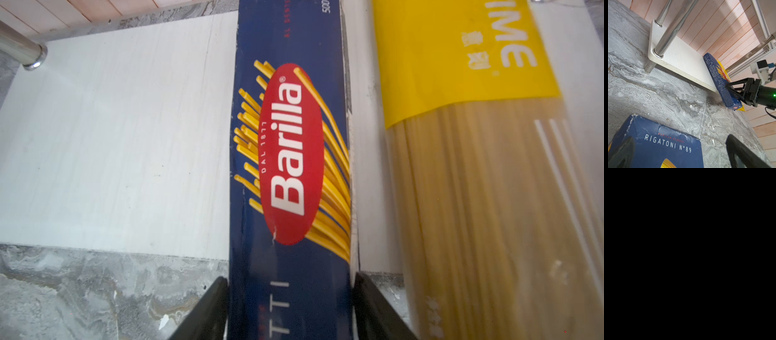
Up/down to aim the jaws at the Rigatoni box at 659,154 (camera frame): down
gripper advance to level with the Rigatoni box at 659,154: 0.5 in
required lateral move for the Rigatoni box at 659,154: left
